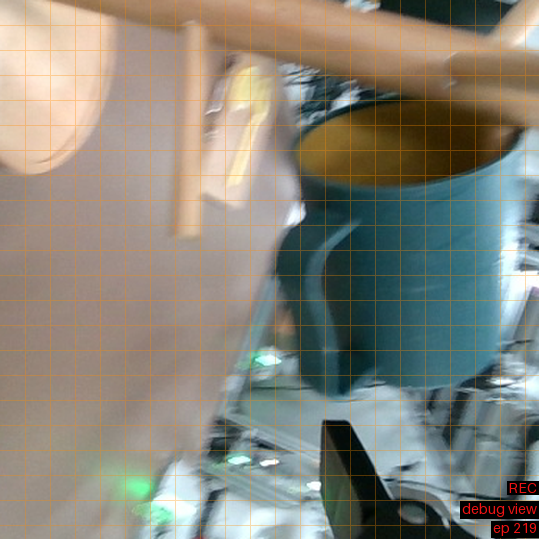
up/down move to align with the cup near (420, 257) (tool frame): 5 centimeters up
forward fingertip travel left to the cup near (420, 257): 3 centimeters
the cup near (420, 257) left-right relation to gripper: right
